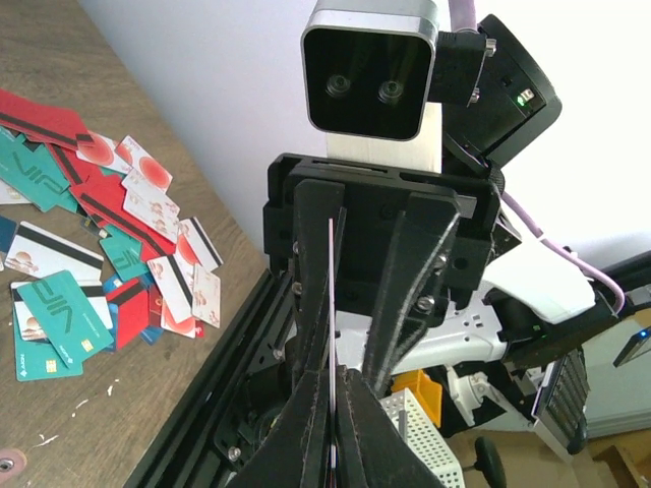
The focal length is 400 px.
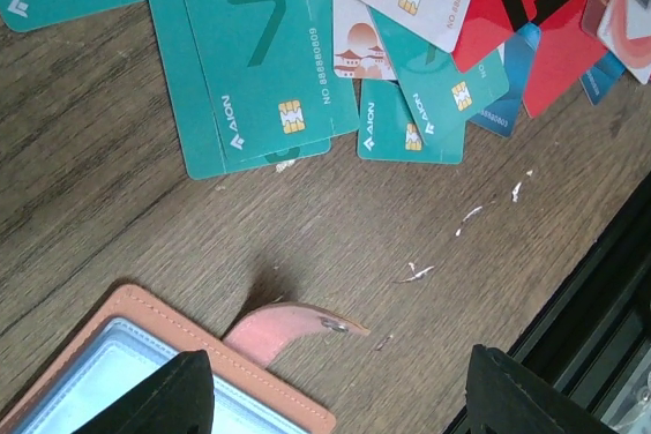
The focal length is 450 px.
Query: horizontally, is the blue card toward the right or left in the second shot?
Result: right
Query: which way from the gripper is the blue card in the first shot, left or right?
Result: left
